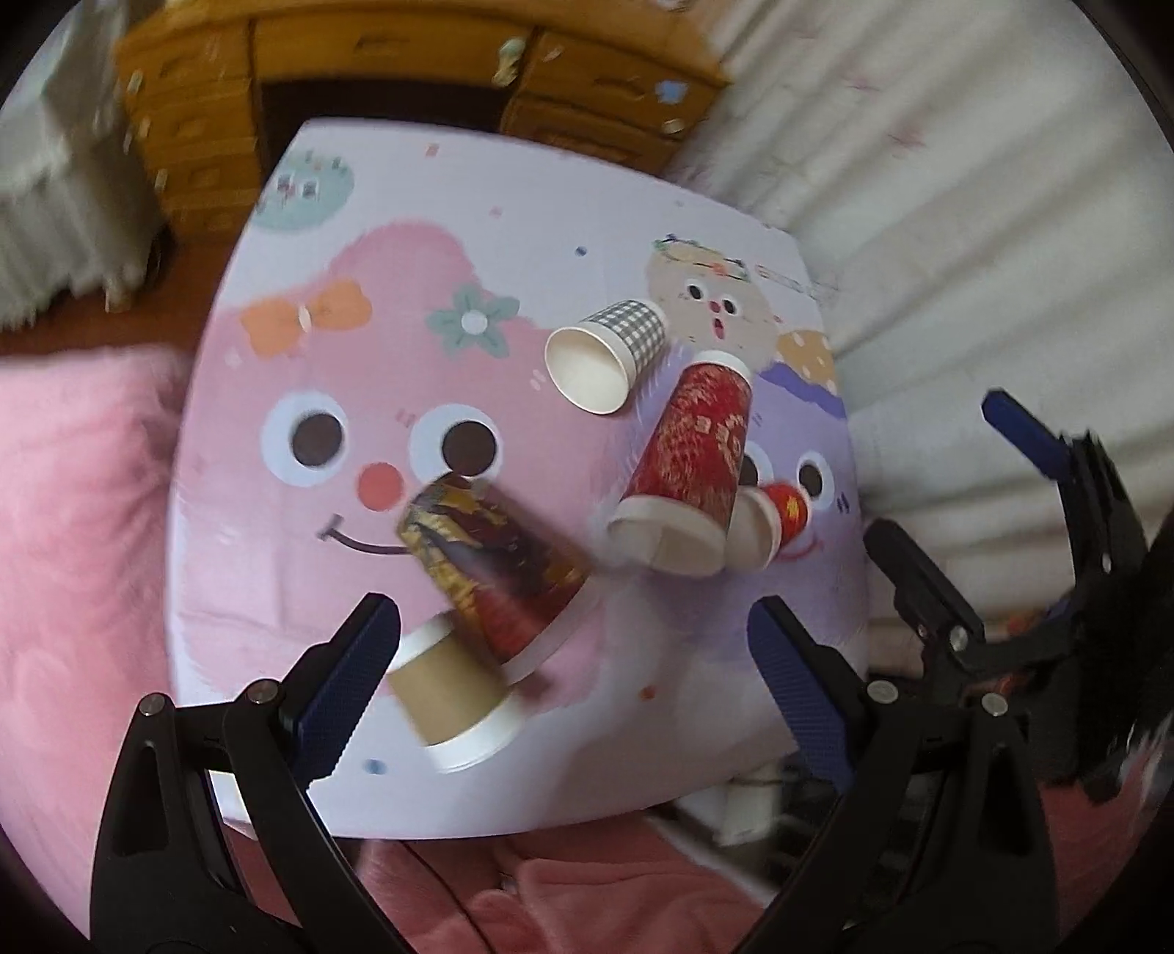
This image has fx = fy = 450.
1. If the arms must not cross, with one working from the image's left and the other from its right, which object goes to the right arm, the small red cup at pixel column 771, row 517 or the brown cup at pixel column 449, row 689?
the small red cup
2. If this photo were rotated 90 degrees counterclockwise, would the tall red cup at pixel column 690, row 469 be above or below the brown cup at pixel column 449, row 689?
above
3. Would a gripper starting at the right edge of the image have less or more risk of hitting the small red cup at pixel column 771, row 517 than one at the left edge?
more
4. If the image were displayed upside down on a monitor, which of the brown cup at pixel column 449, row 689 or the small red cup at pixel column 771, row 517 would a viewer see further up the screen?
the brown cup
